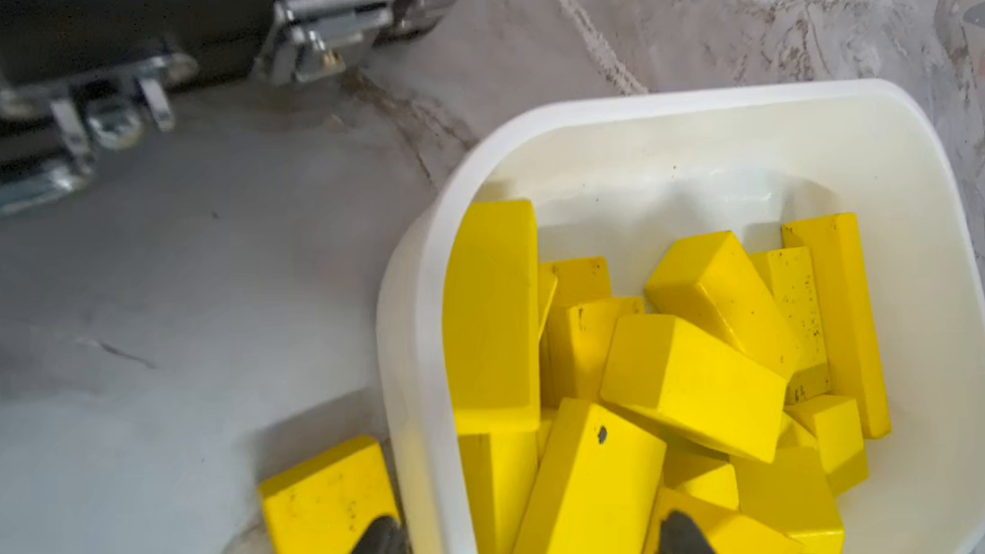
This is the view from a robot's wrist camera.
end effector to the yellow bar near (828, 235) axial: 16.8 cm
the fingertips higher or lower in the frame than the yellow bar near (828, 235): Lower
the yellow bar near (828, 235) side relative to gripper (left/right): Right
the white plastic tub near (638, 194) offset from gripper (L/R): Right 4.1 cm
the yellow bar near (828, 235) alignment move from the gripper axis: Right 12.9 cm; down 4.4 cm
